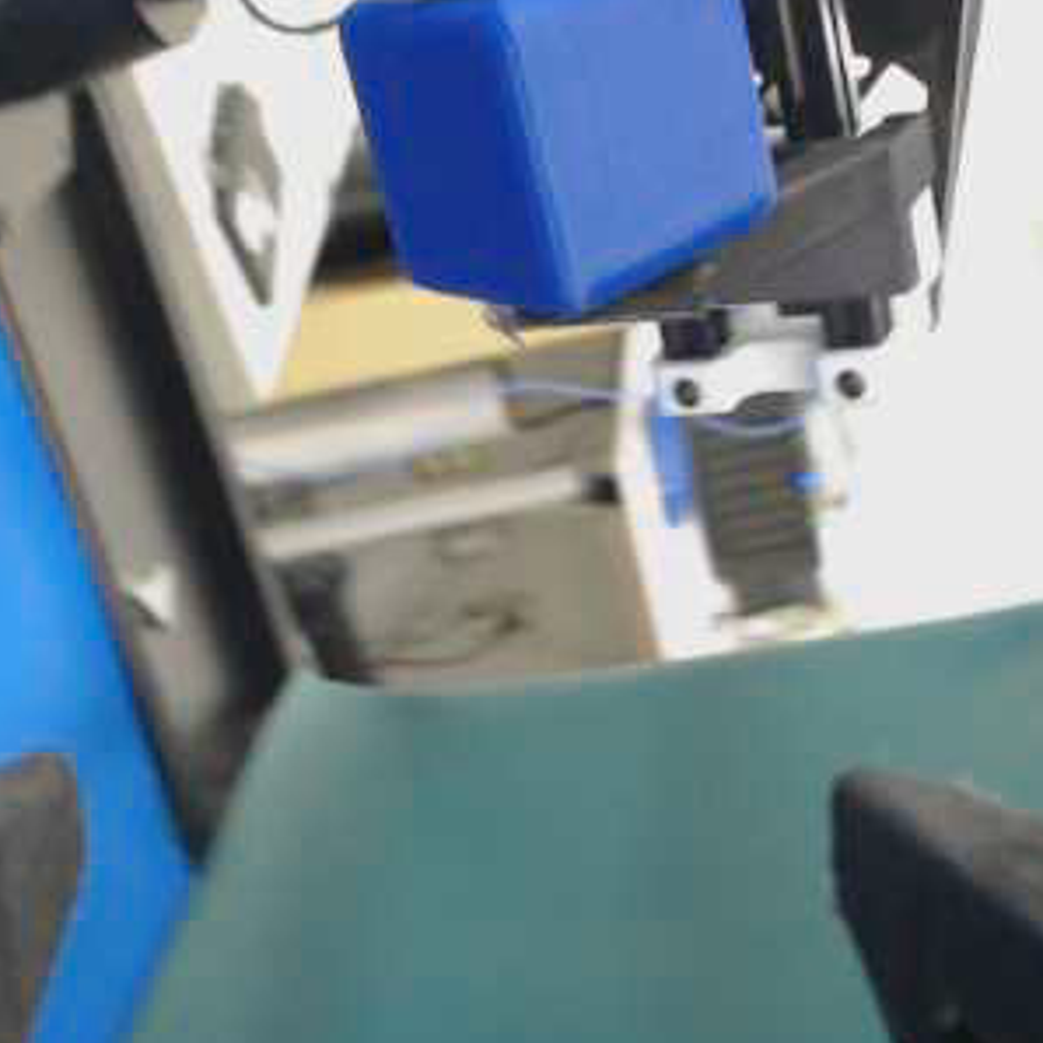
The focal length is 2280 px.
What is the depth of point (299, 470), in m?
2.669
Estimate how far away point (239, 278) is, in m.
1.196
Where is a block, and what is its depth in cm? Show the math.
Position in the image: (561, 113)
Edges: (383, 181), (755, 81)
Apparent size = √((755 − 383)² + (181 − 81)²) = 385 px
Real size ≈ 5.1 cm
Distance = focal length × real size / apparent size = 2280 × 5.1 / 385 = 30.2 cm
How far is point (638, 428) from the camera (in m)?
2.442
